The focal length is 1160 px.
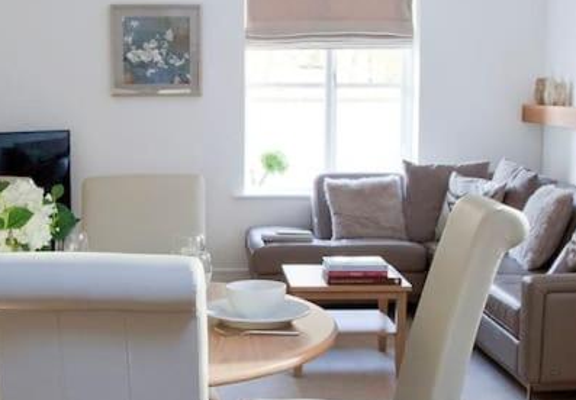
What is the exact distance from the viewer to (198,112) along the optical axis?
24.4ft

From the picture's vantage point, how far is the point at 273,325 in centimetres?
292

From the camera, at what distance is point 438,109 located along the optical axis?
763 cm

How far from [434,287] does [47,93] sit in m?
4.76

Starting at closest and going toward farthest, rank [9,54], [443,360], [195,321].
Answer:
[195,321]
[443,360]
[9,54]

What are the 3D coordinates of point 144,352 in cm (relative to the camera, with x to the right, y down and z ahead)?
(-25, 27, 201)

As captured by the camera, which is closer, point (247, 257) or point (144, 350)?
point (144, 350)

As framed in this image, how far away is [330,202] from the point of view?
7058mm

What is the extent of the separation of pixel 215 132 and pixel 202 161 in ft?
0.67

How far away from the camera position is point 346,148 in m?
7.73

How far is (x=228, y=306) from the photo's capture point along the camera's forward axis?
3.01 meters

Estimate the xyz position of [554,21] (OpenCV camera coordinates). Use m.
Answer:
(1.65, -1.11, 7.50)

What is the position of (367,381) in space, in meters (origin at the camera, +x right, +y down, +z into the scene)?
(0.35, 0.82, 5.23)

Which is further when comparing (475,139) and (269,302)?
(475,139)

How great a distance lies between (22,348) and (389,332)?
3879mm

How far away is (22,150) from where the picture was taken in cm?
690

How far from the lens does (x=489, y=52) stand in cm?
764

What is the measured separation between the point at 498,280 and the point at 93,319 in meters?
3.76

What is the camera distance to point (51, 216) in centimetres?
301

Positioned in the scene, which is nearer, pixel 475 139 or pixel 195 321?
pixel 195 321

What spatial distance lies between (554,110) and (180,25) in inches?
91.7

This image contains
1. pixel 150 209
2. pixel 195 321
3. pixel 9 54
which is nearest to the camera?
pixel 195 321

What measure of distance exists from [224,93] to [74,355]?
5.53 m
